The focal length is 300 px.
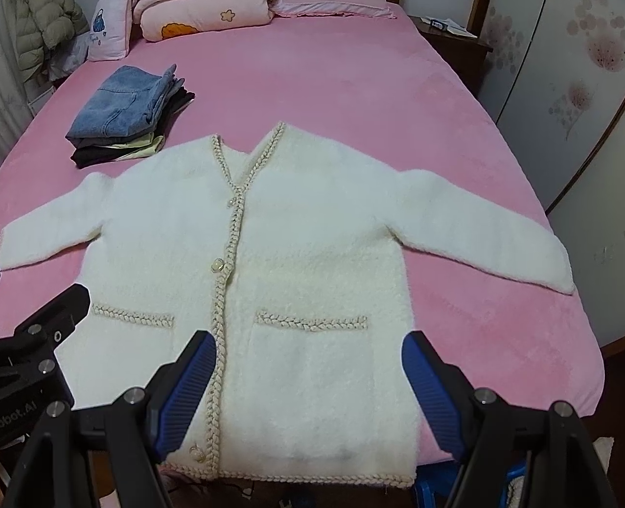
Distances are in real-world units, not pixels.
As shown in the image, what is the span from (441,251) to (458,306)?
0.09m

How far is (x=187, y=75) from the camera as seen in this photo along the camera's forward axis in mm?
813

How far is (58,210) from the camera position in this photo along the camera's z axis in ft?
1.62

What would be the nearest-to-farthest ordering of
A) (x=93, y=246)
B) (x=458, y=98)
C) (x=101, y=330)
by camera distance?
1. (x=101, y=330)
2. (x=93, y=246)
3. (x=458, y=98)

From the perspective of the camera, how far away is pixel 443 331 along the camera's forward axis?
1.279ft

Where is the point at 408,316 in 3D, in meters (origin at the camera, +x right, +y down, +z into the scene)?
(0.132, 0.086, 0.398)

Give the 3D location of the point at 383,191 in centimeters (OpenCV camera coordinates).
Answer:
(12.6, -11.0, 51.9)

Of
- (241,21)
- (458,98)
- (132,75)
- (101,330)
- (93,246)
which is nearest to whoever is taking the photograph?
(101,330)

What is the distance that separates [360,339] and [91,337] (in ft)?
1.30

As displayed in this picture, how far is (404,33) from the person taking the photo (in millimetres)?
1067

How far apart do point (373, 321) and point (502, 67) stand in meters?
1.91

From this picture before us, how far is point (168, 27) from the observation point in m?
0.98

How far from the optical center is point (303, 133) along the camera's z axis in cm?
58.7

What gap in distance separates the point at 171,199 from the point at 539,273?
0.69 metres

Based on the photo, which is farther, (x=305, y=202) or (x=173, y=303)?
(x=305, y=202)

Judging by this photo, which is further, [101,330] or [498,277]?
[498,277]

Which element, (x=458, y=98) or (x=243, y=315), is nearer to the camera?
(x=243, y=315)

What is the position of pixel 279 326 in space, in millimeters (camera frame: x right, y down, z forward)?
(-42, 92, 380)

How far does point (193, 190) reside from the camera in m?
0.51

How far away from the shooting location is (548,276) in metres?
0.44

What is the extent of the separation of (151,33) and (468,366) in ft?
5.44

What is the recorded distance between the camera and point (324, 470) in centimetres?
29.6

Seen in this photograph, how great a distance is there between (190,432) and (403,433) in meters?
0.26
